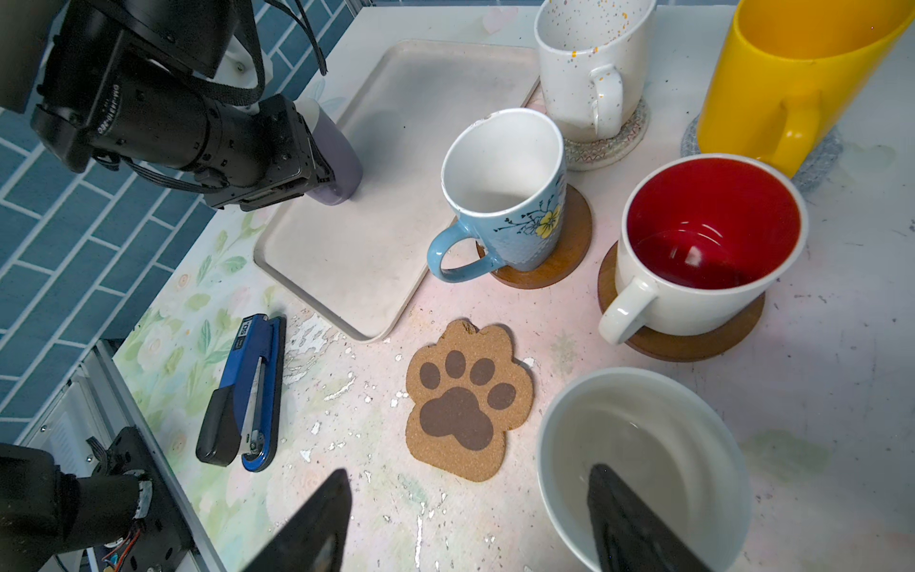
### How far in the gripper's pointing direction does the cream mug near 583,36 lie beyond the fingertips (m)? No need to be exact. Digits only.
0.31

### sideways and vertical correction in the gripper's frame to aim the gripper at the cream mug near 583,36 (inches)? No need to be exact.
4 right, 6 up

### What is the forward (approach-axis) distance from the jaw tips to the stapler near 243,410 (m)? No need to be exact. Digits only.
0.18

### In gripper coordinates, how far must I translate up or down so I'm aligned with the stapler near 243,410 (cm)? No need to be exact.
15 down

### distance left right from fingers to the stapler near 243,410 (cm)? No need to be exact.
22 left

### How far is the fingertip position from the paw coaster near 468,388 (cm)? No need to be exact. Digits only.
19

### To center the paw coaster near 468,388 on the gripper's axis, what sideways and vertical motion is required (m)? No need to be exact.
0.01 right, 0.11 down

